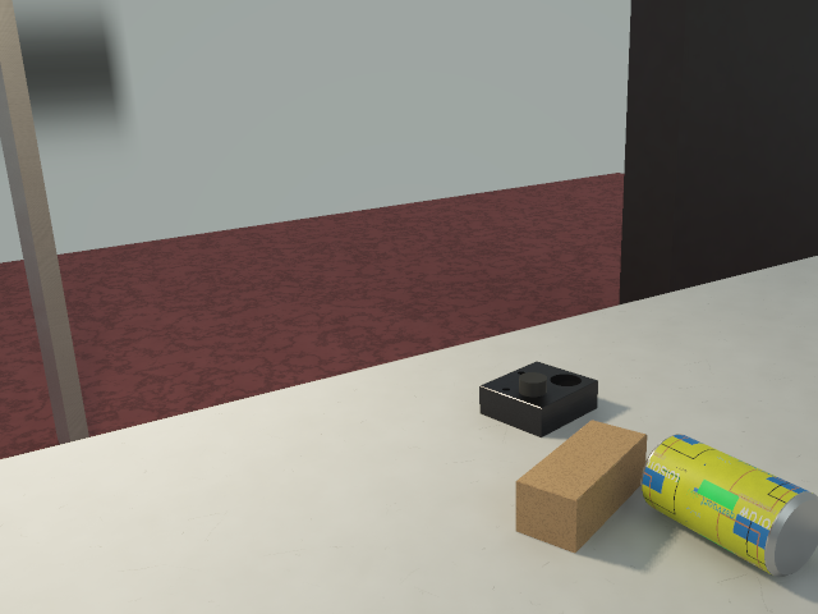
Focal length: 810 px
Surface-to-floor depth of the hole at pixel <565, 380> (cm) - 0.8 cm
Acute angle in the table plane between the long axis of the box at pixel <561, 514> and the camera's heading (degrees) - 39 degrees
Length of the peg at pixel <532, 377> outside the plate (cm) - 1.5 cm
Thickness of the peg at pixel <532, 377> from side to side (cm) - 2.9 cm
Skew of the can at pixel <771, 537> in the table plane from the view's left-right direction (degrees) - 58 degrees
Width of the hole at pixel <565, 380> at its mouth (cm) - 3.4 cm
